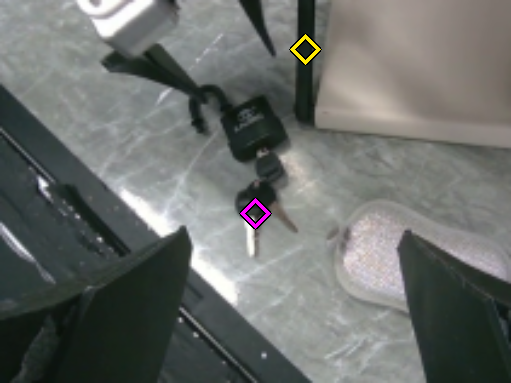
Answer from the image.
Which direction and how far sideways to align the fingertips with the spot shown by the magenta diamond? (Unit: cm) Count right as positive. -4.6
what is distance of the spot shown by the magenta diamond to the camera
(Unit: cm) 36.2
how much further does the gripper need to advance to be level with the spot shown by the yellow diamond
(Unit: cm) 23.6
